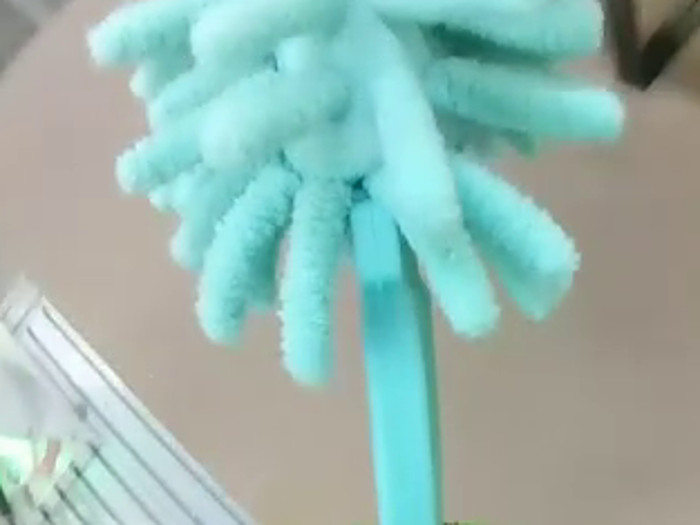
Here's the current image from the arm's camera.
3D dist the surface at (121, 454) to the surface at (562, 450) - 47.0 centimetres.
depth at the duster near (358, 54) - 9.7 centimetres.
Euclidean the surface at (678, 447)–the duster near (358, 54) - 42.9 centimetres.
